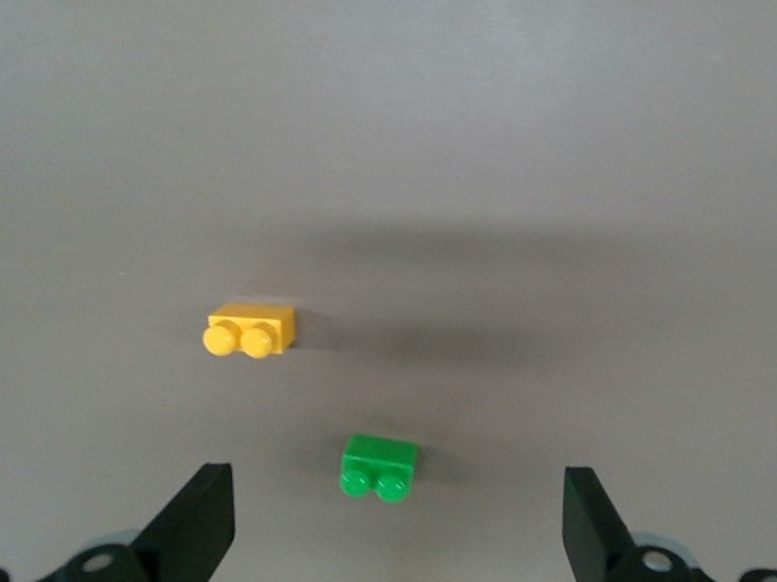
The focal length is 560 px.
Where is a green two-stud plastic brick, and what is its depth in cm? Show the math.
Pixel: (379, 466)
Edge pixels: (341, 462), (412, 474)
Apparent size = √((412 − 341)² + (474 − 462)²) = 72 px
Actual size ≈ 6.3 cm
Depth = focal length × actual size ÷ apparent size = 560 × 6.3 ÷ 72 = 49.0 cm
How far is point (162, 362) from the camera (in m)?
0.519
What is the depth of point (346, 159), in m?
0.465
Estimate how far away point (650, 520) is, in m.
0.531
